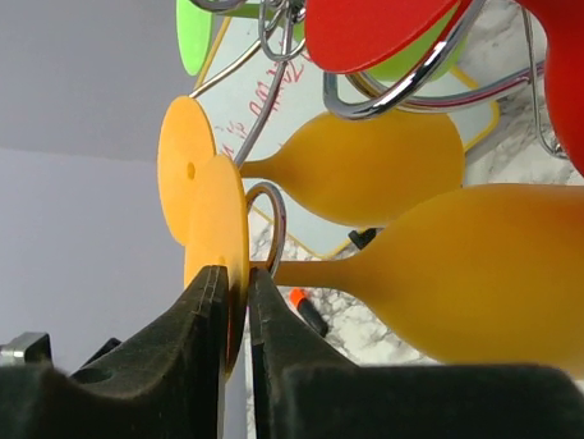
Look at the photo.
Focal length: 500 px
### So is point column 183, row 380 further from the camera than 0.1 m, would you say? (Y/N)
N

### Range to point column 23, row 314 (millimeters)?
It's 888 mm away.

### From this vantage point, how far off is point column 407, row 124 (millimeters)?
291 mm, roughly.

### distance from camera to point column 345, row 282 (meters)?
Close to 0.184 m.

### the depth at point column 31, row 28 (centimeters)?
That's 62.3 cm.

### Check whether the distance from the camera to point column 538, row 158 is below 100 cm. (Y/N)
Y

